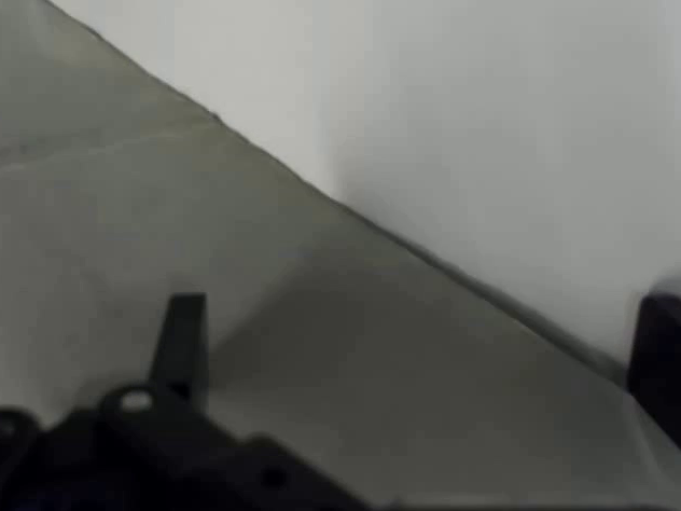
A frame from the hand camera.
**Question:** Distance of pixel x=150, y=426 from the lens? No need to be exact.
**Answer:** Roughly 11 cm

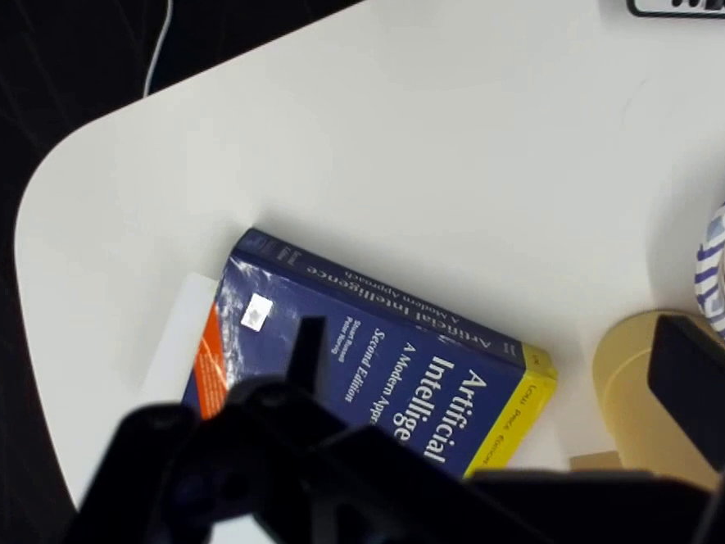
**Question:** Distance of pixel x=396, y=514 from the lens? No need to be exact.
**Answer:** Roughly 8 cm

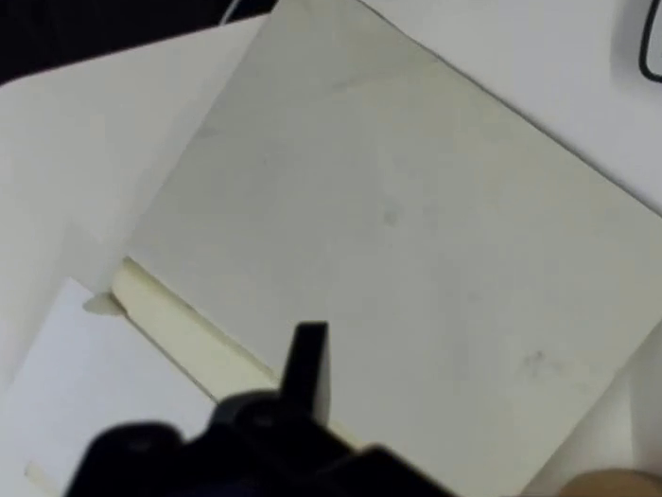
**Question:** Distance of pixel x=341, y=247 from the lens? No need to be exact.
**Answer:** Roughly 37 cm

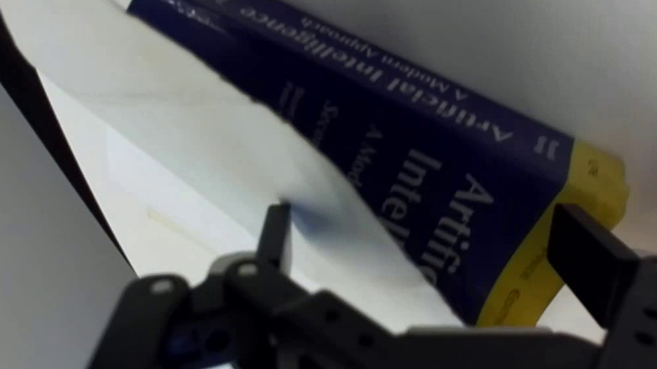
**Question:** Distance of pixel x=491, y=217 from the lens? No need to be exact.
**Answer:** Roughly 20 cm

